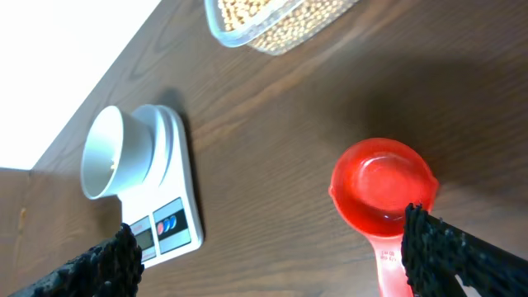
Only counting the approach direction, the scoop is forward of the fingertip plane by 8.2 centimetres.
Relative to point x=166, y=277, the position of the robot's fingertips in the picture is higher.
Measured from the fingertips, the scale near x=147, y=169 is 28.0 centimetres away.
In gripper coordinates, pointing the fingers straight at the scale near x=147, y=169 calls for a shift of 14.5 centimetres left and 9.4 centimetres down.
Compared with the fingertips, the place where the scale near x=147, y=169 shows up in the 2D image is higher.
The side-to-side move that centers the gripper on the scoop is 8.1 centimetres right.
